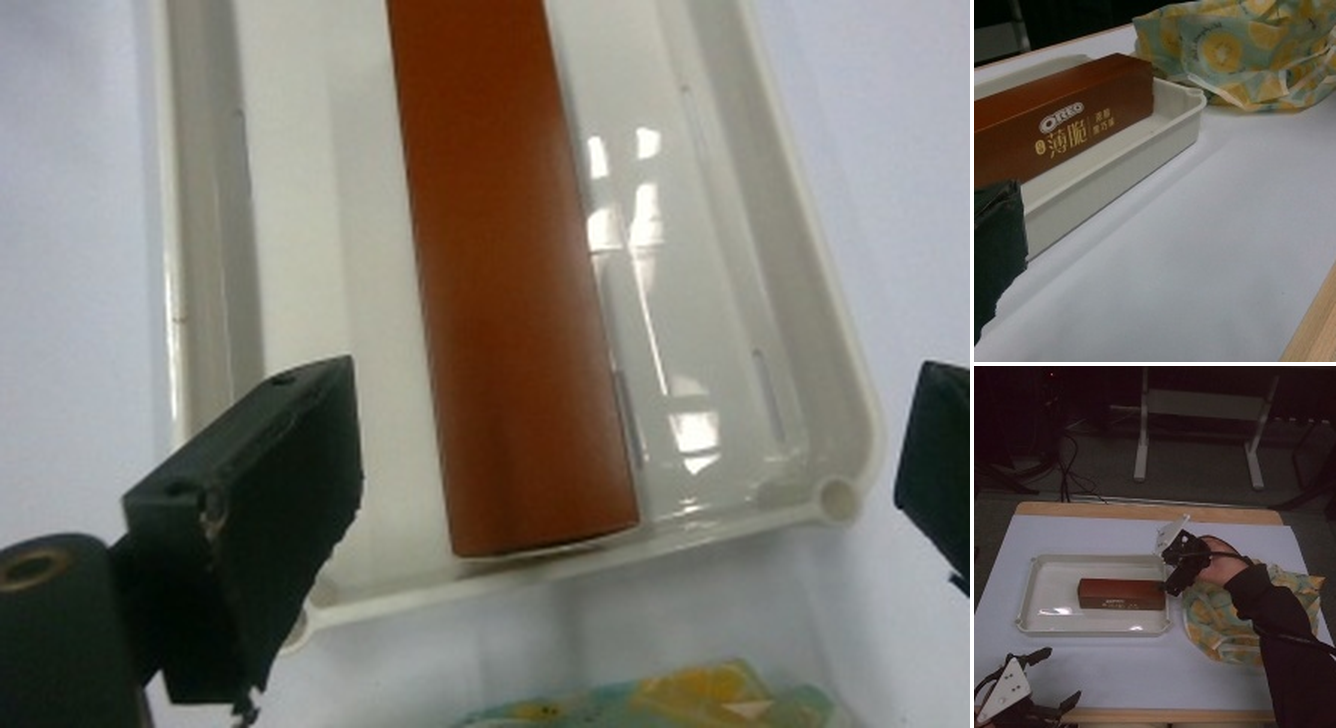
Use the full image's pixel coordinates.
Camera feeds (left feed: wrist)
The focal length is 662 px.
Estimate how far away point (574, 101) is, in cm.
26.1
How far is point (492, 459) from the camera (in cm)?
16.4
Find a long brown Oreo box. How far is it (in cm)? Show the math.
Position in the image: (510, 274)
Endpoints: (419, 282), (588, 258)
Size in pixels = √((588 - 419)² + (282 - 258)²) = 171 px
Actual size ≈ 4.6 cm
Distance from the camera = focal length · actual size / size in pixels = 662 · 4.6 / 171 = 17.8 cm
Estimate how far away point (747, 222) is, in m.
0.256
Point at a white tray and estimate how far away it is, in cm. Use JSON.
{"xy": [801, 377], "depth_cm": 23.9}
